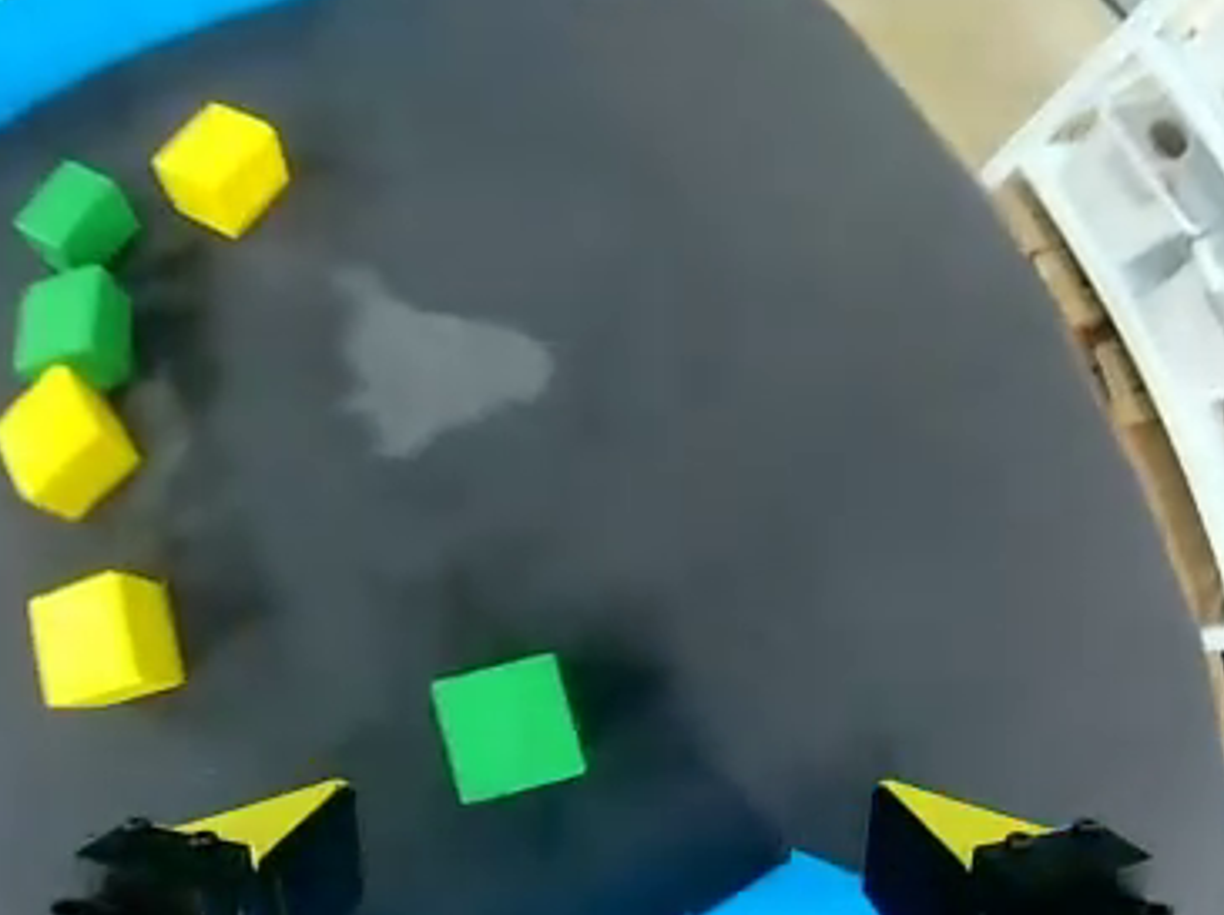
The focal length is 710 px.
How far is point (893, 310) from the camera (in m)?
0.224
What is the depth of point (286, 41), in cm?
20.8
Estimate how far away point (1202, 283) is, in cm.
91.5
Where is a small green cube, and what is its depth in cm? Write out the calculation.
Location: (504, 728)
Opposite edges: (442, 746), (572, 711)
Span in pixels = √((572 − 442)² + (746 − 711)²) = 135 px
Actual span ≈ 3.0 cm
Distance from the camera = focal length × actual span / span in pixels = 710 × 3.0 / 135 = 15.8 cm
